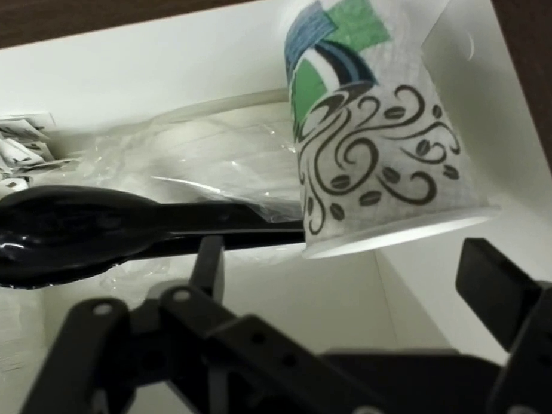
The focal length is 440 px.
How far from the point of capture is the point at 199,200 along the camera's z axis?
24.4cm

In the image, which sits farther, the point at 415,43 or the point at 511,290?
the point at 415,43

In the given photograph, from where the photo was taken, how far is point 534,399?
0.248ft

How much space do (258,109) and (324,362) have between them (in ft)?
0.668

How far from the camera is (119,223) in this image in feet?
0.720

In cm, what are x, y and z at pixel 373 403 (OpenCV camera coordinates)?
(1.6, 3.3, 7.3)

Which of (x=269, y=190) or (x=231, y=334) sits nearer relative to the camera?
(x=231, y=334)

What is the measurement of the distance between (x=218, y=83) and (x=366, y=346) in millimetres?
323

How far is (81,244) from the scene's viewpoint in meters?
0.210

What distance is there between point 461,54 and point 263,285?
0.297 metres

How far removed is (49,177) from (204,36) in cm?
12.8

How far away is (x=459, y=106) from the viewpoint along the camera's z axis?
240 millimetres

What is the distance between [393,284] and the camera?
44.0cm

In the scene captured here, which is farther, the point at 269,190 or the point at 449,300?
the point at 449,300

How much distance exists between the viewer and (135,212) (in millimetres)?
225

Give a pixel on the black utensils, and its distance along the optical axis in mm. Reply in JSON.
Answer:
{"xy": [75, 227], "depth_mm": 207}

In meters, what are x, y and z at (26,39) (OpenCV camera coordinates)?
(-0.110, -0.074, 0.188)

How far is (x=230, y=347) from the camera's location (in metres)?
0.088
